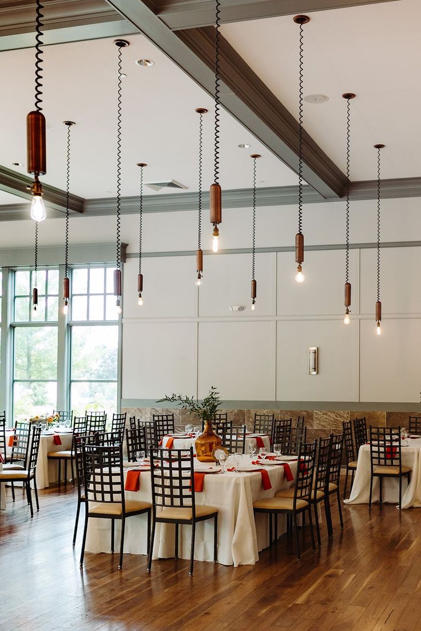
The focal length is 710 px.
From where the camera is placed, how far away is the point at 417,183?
1162 cm

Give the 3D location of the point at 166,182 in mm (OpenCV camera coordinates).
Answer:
(-730, -2222, 11859)

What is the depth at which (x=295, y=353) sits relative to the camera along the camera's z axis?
482 inches

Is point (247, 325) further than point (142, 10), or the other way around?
point (247, 325)

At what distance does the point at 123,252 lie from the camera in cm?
1335

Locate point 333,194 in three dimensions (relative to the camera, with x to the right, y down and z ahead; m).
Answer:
(2.03, -2.01, 11.78)

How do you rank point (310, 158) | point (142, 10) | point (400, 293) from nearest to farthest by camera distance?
1. point (142, 10)
2. point (310, 158)
3. point (400, 293)

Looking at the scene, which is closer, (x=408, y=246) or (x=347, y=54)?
(x=347, y=54)

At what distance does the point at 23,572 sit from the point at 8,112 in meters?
5.17

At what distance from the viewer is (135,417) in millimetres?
13031

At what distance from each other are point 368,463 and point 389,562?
9.96ft

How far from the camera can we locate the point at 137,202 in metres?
13.2

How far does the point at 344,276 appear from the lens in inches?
475

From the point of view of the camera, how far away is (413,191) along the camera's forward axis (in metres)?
11.7

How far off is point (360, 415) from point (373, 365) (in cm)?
85

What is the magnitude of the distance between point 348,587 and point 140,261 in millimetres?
8246

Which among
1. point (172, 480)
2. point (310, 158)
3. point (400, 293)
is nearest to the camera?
point (172, 480)

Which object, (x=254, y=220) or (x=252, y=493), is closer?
(x=252, y=493)

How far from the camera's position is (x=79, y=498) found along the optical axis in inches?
268

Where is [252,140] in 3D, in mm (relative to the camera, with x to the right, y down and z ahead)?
(561, -2336, 9492)

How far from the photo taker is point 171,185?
12.0m

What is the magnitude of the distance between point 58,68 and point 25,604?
4919 millimetres

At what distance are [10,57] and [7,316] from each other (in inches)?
313
